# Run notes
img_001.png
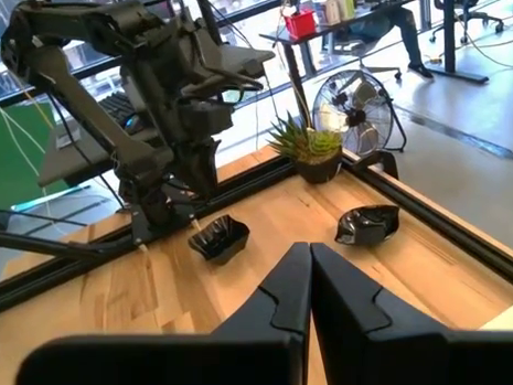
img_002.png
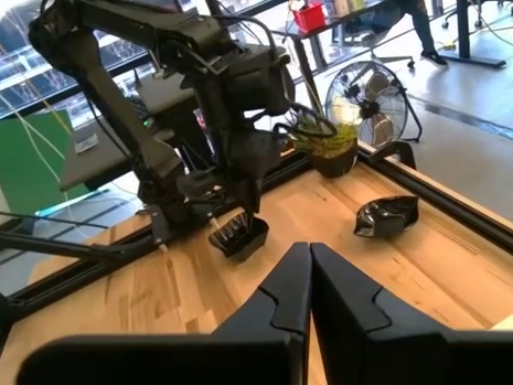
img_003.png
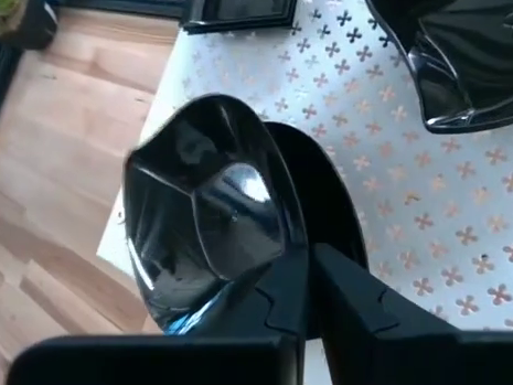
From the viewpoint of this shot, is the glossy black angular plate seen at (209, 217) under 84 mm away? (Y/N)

N

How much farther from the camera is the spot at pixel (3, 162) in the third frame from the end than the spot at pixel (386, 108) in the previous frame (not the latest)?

957 mm

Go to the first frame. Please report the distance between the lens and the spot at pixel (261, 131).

Roughly 3134 mm

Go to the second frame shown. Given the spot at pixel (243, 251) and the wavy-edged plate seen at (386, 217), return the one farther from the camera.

The spot at pixel (243, 251)

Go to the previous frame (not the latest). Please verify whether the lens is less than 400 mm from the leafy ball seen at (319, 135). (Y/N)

N

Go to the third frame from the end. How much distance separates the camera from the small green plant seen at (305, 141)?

Roughly 665 mm

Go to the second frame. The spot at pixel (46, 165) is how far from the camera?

Roughly 3168 mm

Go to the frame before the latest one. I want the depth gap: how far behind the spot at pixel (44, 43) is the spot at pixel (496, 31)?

Roughly 2645 mm

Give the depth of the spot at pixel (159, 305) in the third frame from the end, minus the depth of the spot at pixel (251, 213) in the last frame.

420 mm

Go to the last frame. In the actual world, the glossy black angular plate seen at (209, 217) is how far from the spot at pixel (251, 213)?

Roughly 19 mm

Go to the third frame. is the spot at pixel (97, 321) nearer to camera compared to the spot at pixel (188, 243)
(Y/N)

N

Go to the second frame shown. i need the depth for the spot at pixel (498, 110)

Roughly 2207 mm

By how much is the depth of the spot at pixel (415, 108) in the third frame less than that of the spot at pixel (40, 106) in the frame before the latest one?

3148 mm

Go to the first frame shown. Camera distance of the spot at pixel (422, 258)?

Roughly 465 mm

